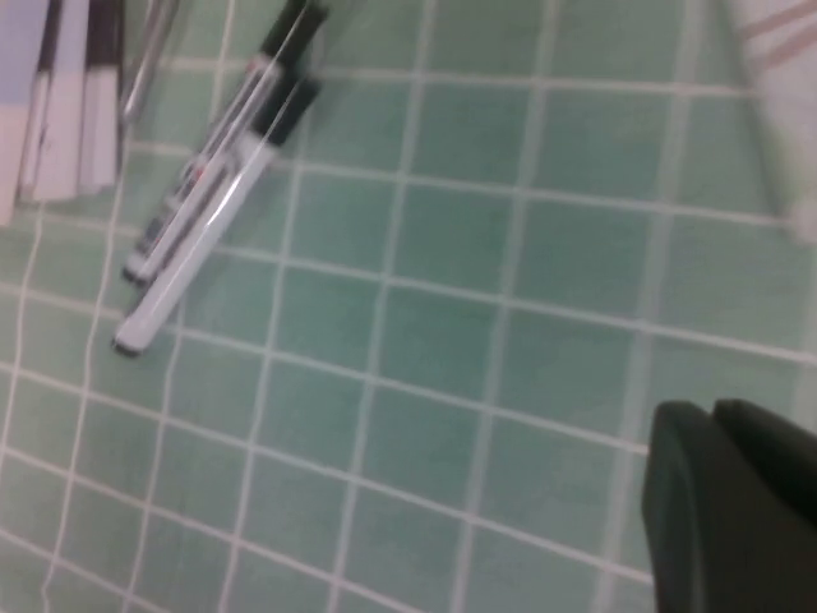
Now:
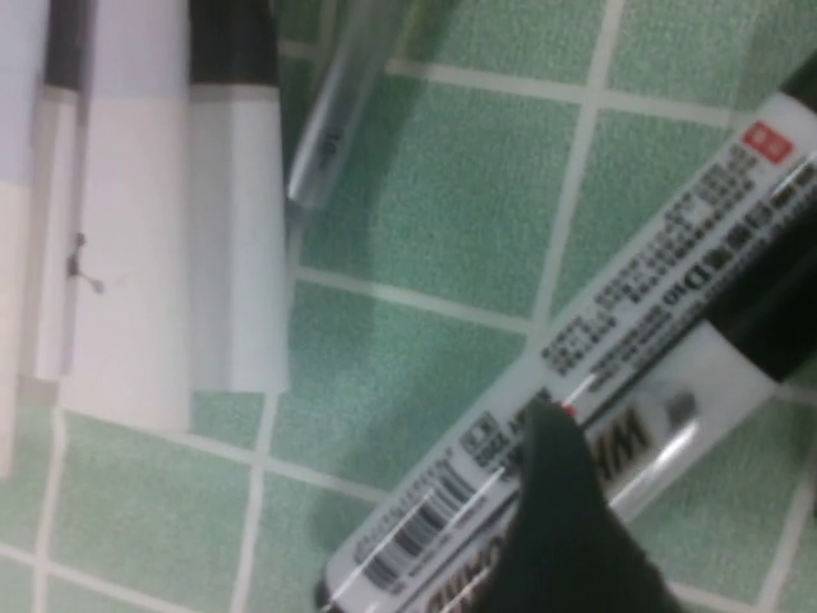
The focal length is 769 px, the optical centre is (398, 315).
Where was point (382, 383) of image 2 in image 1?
[156, 186]
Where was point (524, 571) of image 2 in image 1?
on the gripper
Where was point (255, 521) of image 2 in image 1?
[107, 259]
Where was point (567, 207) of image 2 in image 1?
[218, 103]
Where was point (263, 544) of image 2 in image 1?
[109, 270]
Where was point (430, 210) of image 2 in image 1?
[175, 111]
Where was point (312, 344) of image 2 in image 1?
[133, 173]
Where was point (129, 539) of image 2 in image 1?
[58, 278]
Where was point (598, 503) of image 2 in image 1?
on the gripper
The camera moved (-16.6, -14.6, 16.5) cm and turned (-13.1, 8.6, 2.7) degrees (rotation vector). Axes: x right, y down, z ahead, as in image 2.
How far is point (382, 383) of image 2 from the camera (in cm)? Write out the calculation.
In image 1: (156, 186)
Lens distortion: small
With the camera's turn undone = (156, 186) rotated by (13.1, -8.6, -2.7) degrees = (-12, -5)
Shift in x = -12 - 382 = -394 px
Pixels from centre = -12 - 398 = -410 px
Depth = (focal length * move right - pixels from centre * move ahead) / shift = (769 * (-16.6) - (-410) * 16.5) / (-394) = (-12765.4 - (-6765)) / (-394) = -6000.4 / (-394) = 15.2 cm
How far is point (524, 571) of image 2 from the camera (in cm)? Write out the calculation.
In image 1: it moves with the camera, so can't triangulate
Estimated depth ~ 7.0 cm
